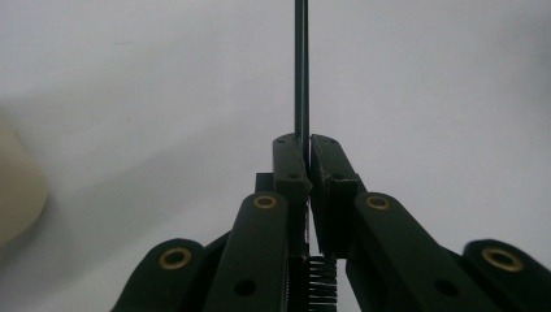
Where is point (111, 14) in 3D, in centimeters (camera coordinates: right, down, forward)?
(-10.6, -9.1, 18.0)

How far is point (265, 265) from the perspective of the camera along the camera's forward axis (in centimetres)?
5.5

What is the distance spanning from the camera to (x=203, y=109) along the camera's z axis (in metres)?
0.170

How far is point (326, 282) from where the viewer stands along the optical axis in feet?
0.280

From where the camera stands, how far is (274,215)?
0.229 feet

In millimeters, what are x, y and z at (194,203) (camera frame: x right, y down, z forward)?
(-43, 25, 149)

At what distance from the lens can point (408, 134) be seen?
0.199m

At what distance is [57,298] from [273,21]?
0.676 feet

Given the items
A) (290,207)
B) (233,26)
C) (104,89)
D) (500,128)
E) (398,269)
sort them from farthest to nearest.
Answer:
(500,128) → (233,26) → (104,89) → (290,207) → (398,269)

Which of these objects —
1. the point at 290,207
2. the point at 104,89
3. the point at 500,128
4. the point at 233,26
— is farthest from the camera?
the point at 500,128

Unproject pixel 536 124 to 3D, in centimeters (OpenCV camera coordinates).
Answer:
(21.7, -2.7, 23.4)

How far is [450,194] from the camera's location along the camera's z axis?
0.618 ft

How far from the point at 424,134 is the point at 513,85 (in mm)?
120

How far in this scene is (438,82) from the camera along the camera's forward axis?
0.225m

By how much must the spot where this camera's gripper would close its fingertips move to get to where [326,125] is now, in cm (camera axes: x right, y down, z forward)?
(2.4, -2.2, 7.5)

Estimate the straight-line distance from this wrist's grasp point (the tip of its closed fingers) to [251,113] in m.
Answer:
0.075

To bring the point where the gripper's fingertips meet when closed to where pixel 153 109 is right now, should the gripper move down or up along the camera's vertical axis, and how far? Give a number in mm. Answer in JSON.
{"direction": "up", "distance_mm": 29}

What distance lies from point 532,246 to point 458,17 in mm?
204

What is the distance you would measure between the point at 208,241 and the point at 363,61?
169 millimetres

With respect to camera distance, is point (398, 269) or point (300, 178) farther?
point (300, 178)

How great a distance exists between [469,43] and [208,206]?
267mm

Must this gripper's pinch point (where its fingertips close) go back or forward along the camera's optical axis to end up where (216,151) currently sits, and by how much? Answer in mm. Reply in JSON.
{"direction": "forward", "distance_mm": 51}

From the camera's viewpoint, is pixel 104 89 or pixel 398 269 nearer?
pixel 398 269

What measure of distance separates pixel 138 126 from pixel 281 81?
9.4 centimetres

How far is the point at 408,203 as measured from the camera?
0.179 m

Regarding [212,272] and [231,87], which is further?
[231,87]

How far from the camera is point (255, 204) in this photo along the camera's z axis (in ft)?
0.242
